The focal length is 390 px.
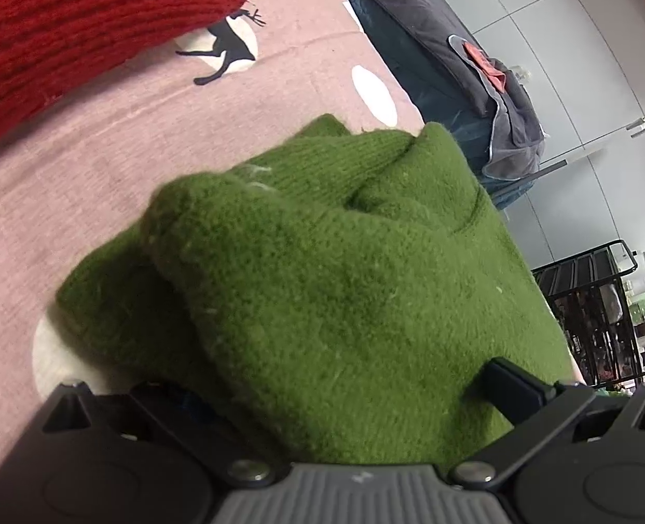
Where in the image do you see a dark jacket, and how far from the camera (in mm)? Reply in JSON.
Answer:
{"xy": [435, 36], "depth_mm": 697}

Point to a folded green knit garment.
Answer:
(347, 270)

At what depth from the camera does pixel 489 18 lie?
1.159 meters

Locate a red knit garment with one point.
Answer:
[72, 10]

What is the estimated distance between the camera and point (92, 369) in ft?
0.335

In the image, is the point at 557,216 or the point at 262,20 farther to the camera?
the point at 557,216

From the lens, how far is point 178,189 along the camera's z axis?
89 mm

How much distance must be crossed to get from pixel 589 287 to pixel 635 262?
176 mm

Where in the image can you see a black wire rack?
(591, 306)

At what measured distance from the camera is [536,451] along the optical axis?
0.061 meters

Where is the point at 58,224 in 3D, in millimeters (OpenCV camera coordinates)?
(-89, -13, 107)

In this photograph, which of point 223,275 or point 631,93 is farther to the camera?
point 631,93

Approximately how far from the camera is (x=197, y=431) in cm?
7.3

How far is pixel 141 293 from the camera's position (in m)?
0.100

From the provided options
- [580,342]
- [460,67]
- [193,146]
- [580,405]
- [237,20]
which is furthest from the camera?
[580,342]

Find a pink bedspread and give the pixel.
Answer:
(20, 218)

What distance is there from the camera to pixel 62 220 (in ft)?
0.357

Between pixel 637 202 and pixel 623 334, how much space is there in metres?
0.571

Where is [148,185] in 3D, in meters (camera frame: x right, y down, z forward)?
(-0.069, -0.030, 0.140)

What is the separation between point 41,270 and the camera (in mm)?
99

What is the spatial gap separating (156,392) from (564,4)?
1.615 metres

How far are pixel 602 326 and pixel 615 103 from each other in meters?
0.815
